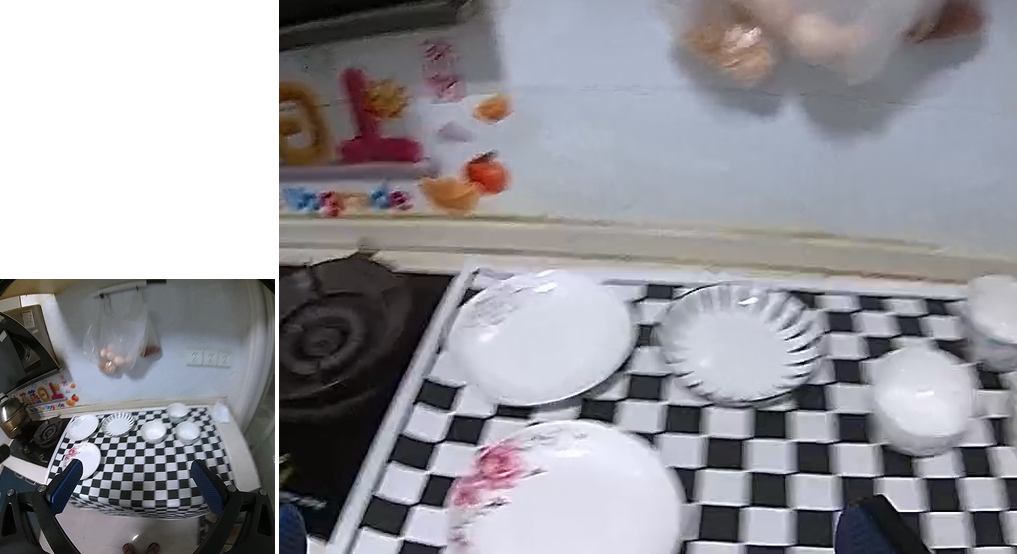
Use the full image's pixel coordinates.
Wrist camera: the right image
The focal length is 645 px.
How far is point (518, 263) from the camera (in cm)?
86.7
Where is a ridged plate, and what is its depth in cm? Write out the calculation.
Pixel: (741, 342)
Opposite edges: (657, 338), (818, 351)
Size in the image = √((818 − 657)² + (351 − 338)²) = 162 px
Actual size ≈ 18.4 cm
Distance = focal length × actual size ÷ size in the image = 645 × 18.4 ÷ 162 = 73.3 cm
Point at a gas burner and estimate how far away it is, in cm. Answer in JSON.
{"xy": [314, 347], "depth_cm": 74.7}
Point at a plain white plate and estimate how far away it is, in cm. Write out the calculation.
Pixel: (541, 337)
Opposite edges: (457, 353), (634, 325)
Size in the image = √((634 − 457)² + (353 − 325)²) = 179 px
Actual size ≈ 20.6 cm
Distance = focal length × actual size ÷ size in the image = 645 × 20.6 ÷ 179 = 74.2 cm
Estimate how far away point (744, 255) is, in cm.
80.2
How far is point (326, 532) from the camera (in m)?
0.570
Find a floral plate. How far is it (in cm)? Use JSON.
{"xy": [566, 534], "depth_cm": 55.3}
